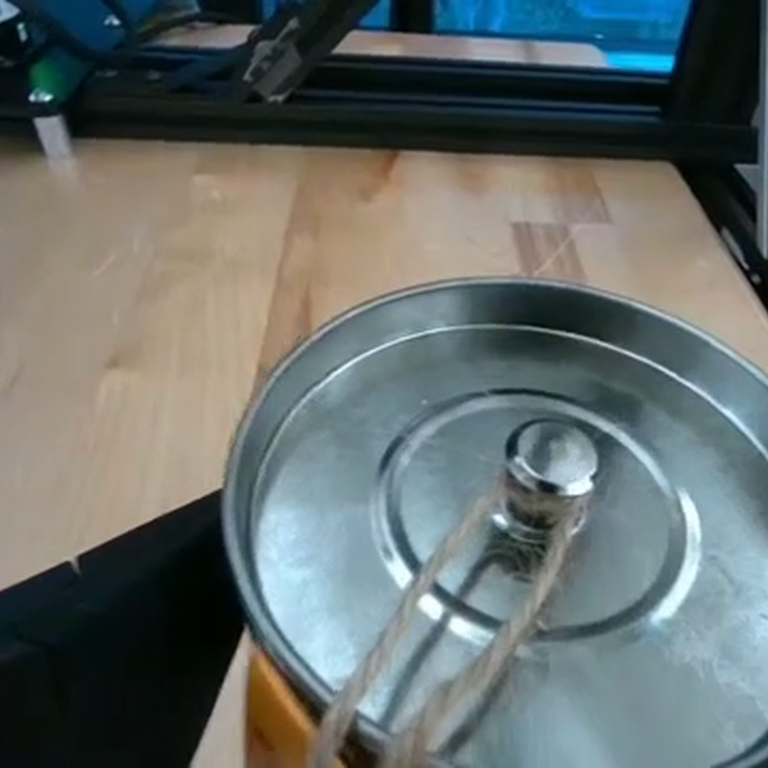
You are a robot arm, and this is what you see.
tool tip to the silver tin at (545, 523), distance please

about 2.7 centimetres

